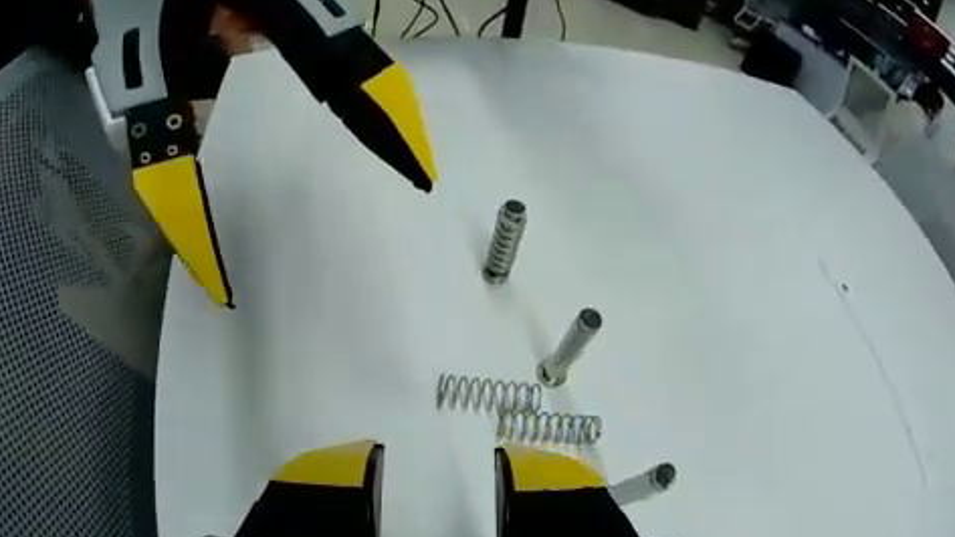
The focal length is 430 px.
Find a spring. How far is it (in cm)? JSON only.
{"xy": [479, 394], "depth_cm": 21.2}
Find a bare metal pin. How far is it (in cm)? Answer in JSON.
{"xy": [586, 324], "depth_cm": 17.6}
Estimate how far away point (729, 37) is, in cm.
341.1
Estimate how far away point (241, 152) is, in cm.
33.0
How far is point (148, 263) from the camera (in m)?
0.247
